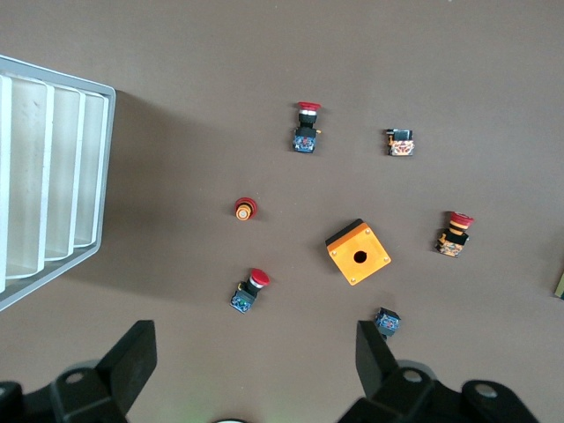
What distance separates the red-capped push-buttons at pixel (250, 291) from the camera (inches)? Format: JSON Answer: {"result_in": 24.3}
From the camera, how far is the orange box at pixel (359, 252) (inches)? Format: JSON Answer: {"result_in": 22.2}
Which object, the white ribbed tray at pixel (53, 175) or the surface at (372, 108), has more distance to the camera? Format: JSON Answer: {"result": "surface at (372, 108)"}
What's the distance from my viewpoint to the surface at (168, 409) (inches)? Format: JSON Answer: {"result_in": 27.6}
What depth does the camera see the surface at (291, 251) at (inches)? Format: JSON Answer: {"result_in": 24.5}
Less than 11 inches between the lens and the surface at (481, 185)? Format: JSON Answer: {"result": false}
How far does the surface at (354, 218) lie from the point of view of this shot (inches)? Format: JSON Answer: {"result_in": 23.9}
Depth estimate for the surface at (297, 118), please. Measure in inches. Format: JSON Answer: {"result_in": 22.4}
